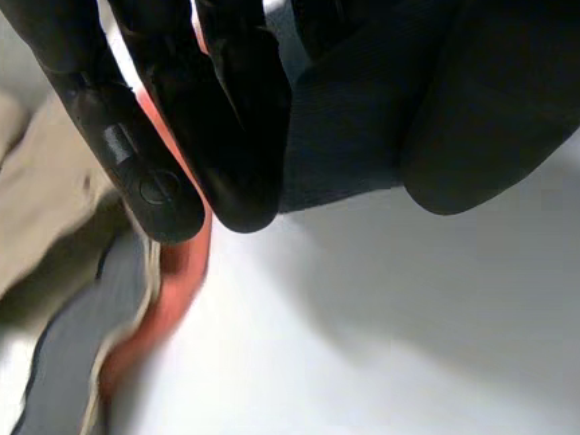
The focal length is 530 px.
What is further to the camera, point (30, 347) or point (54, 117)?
point (54, 117)

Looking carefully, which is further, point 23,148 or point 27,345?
point 23,148

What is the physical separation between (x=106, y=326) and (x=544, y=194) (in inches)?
7.81

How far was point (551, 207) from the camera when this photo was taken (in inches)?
6.32

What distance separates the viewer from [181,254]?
272 mm

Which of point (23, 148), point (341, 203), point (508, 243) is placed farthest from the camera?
point (23, 148)

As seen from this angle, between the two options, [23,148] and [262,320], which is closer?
[262,320]

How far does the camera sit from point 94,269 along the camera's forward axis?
281 millimetres

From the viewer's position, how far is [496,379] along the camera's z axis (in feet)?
0.50

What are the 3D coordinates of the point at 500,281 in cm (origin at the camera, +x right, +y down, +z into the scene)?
(6.6, 2.0, 16.3)

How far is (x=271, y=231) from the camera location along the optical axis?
0.800 feet

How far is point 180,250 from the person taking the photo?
0.27 meters

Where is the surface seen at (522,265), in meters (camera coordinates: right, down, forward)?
(0.072, 0.015, 0.160)

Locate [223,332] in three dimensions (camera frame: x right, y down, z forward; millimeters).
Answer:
(-30, 52, 239)

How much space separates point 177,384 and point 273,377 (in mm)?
60

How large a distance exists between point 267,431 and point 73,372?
0.10 meters

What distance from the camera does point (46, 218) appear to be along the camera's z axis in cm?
27.4

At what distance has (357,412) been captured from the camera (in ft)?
0.59

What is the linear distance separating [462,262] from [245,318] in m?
0.10

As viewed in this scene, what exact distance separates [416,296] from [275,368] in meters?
0.07

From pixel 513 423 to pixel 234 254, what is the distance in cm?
14.8

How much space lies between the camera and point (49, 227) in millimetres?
264

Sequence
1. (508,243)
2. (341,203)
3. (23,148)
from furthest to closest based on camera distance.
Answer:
(23,148) > (341,203) > (508,243)
